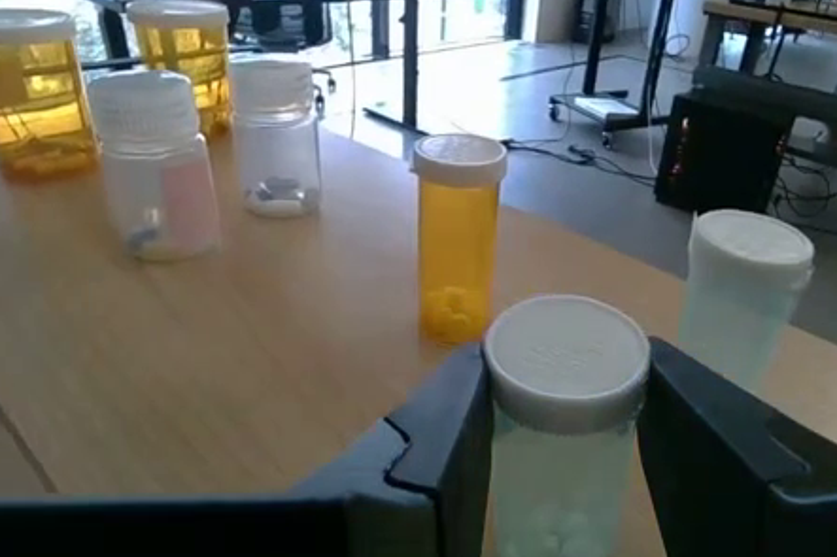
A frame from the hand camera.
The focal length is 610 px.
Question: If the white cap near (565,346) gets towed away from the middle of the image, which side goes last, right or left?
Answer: left

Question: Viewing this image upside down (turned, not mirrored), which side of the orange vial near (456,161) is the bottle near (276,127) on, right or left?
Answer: right

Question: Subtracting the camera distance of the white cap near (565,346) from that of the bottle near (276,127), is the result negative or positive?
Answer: positive

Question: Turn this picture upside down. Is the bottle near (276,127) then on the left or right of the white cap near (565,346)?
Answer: right

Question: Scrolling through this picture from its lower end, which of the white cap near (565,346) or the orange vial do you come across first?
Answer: the white cap

